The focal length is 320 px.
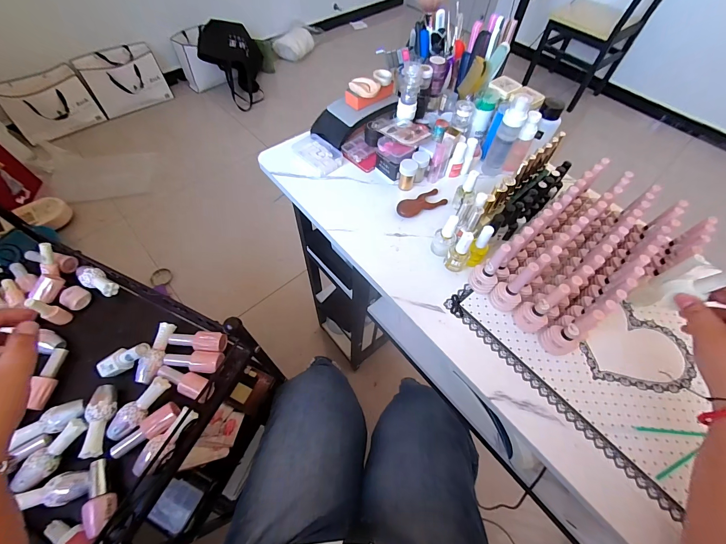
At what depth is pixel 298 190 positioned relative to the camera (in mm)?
562

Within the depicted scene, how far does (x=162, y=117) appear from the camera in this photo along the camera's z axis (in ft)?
6.039

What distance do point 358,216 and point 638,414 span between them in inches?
18.52

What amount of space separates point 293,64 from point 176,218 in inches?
57.91

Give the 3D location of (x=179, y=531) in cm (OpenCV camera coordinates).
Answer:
(-31.9, 45.2, 54.7)

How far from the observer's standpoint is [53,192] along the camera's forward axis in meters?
1.413

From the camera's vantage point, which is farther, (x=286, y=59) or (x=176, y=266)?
(x=286, y=59)

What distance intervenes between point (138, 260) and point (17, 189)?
64.9 centimetres

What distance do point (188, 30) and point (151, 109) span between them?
1.723 feet

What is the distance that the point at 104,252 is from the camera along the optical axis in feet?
4.195

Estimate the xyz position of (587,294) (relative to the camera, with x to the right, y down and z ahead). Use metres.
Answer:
(0.305, 0.030, 0.428)

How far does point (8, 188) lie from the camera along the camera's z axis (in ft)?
4.311

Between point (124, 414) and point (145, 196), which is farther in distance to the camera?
point (145, 196)

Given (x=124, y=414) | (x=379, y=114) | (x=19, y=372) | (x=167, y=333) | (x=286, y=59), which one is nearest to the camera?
(x=19, y=372)

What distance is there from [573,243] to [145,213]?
5.317 ft

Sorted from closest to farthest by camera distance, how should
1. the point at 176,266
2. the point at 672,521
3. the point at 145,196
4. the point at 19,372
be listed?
1. the point at 19,372
2. the point at 672,521
3. the point at 176,266
4. the point at 145,196

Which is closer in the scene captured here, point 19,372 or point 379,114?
point 19,372

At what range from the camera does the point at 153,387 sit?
1.460 ft

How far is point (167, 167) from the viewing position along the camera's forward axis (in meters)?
1.538

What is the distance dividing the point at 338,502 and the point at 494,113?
70.2 cm

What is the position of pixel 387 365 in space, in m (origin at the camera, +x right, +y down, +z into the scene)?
(0.086, 0.330, 1.112)

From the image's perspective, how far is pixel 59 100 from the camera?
4.990 feet

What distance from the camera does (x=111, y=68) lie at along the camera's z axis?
5.232 feet
